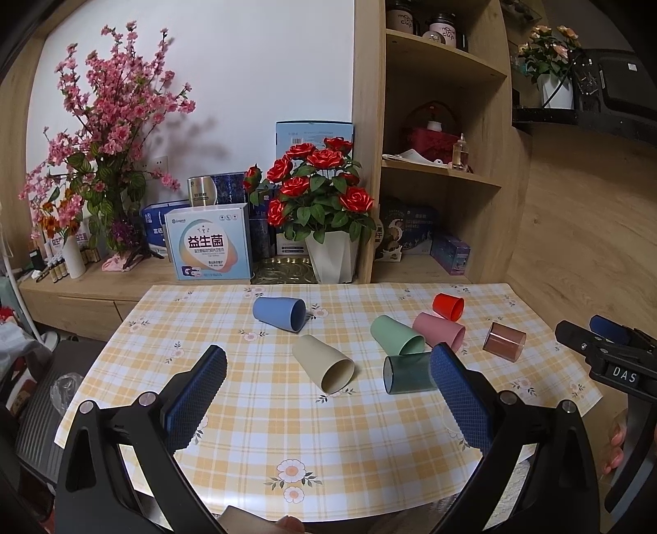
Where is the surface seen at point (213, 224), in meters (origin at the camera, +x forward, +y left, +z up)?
(0.695, 0.341, 0.146)

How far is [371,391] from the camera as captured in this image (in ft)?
1.310

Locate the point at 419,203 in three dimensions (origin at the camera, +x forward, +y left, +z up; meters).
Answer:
(0.961, -0.379, 0.284)

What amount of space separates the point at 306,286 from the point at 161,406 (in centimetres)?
65.1

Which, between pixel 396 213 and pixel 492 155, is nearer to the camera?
pixel 492 155

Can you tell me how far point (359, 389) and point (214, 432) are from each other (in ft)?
0.833

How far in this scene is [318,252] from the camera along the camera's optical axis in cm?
70.5

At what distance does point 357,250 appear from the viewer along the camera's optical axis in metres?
0.729

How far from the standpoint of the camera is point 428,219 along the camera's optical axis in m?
0.942

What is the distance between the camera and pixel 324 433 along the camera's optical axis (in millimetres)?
324

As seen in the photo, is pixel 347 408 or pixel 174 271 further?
pixel 174 271

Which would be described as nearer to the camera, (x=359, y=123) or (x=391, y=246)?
(x=359, y=123)

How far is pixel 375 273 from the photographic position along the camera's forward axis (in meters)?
0.849

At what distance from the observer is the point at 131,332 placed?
0.472 metres

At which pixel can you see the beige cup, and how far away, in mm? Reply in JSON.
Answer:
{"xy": [325, 362], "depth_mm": 380}

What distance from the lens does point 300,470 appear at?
0.266m

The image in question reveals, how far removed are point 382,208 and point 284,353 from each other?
592 millimetres

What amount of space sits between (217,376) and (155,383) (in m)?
0.419
